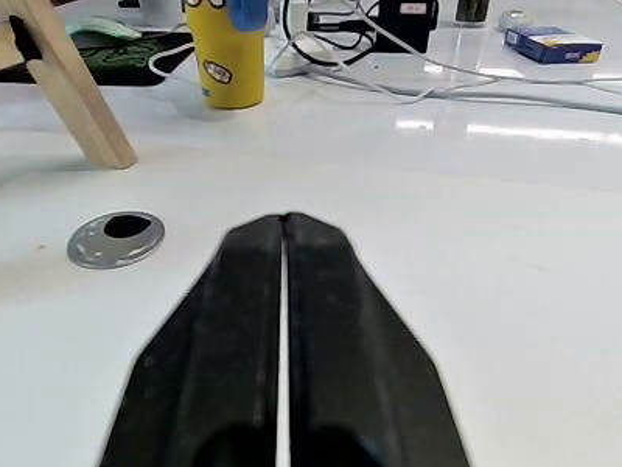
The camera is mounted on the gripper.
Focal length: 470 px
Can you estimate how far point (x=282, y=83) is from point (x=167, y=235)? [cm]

About 32.4 cm

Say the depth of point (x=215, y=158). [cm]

About 38.9 cm

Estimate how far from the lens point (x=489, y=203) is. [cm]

About 34.0 cm

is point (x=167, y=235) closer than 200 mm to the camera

Nope

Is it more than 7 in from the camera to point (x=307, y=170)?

Yep

